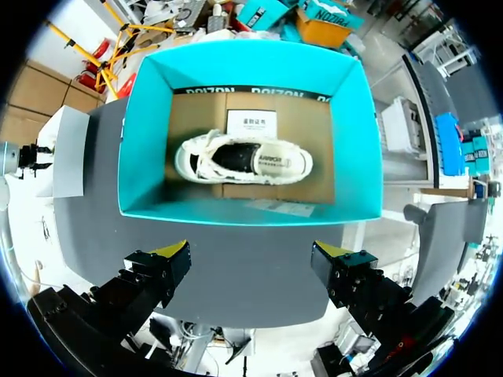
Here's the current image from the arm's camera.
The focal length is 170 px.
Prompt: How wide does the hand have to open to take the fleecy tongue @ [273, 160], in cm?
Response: 5.7 cm

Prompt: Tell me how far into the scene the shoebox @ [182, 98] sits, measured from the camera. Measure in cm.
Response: 33.5 cm

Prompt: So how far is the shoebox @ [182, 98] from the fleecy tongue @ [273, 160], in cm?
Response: 26.5 cm

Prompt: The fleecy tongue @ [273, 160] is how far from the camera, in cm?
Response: 30.7 cm

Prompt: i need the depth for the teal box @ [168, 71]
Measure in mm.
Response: 246 mm

